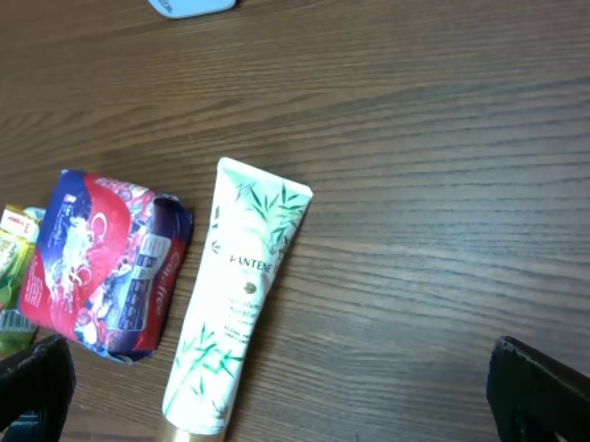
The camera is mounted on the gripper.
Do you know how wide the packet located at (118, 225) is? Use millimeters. 114 millimeters
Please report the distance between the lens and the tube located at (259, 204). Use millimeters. 304 millimeters
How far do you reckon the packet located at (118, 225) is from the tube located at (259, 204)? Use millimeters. 107 millimeters
